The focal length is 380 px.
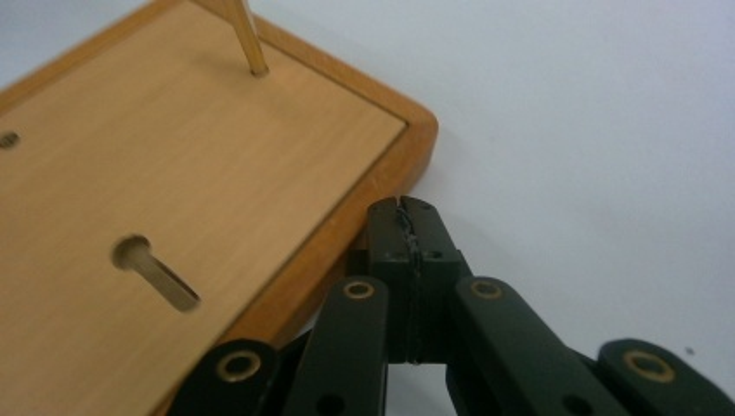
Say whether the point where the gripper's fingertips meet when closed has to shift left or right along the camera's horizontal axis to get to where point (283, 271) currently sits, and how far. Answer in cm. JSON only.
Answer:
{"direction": "left", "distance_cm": 2.9}

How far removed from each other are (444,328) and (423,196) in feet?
0.200

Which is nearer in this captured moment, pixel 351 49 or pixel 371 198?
pixel 371 198

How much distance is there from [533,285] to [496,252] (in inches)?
0.56

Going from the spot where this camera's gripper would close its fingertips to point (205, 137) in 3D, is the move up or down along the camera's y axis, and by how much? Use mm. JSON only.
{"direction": "up", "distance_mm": 27}

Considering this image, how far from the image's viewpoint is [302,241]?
0.097 meters

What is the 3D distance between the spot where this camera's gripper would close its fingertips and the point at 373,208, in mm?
17

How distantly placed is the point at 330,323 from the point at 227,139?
2.88 inches

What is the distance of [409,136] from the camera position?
0.113m

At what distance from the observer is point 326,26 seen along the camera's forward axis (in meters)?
0.169

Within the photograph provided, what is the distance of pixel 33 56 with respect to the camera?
15.9 centimetres

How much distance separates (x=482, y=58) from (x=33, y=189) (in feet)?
0.536

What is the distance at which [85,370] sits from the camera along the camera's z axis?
0.270 ft

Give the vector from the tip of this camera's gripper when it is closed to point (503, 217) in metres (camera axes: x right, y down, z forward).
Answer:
(0.037, -0.003, 0.013)

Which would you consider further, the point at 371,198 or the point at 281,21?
the point at 281,21

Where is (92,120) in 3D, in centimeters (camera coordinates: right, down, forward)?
(-8.4, -2.7, 11.4)

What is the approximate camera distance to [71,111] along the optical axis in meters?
0.116

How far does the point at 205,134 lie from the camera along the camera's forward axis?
11.2 cm

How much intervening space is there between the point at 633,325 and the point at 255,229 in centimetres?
11.1

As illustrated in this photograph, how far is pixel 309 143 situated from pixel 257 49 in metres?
0.035

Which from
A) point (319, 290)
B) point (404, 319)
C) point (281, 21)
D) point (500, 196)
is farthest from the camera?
point (281, 21)

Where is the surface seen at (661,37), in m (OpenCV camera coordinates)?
(0.133, -0.077, 0.169)

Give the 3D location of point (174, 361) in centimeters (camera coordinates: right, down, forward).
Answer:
(-4.3, 3.4, 8.3)

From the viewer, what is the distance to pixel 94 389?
0.264 feet

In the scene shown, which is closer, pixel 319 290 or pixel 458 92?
pixel 319 290

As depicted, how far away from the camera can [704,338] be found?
108 mm

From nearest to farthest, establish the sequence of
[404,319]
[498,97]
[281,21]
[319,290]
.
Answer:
[404,319] < [319,290] < [498,97] < [281,21]
